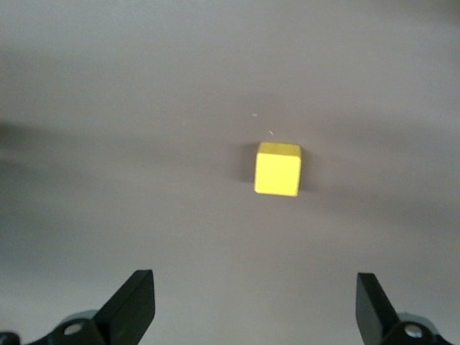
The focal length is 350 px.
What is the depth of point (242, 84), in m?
0.412
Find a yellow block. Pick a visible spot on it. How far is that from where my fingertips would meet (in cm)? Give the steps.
Where the fingertips would meet: pixel (258, 281), depth ≈ 16.4 cm
Yellow block: pixel (277, 163), depth ≈ 39.4 cm
Ahead = object depth - fingertip depth = 39.4 - 16.4 = 23.0 cm
Right of the fingertips ≈ 0.7 cm
Down from the fingertips ≈ -5.1 cm
Straight-line distance = sqrt(ahead^2 + right^2 + down^2) = sqrt(23.0^2 + 0.7^2 + (-5.1)^2) = 23.6 cm
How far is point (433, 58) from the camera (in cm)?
39.5
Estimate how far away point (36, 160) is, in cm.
45.2
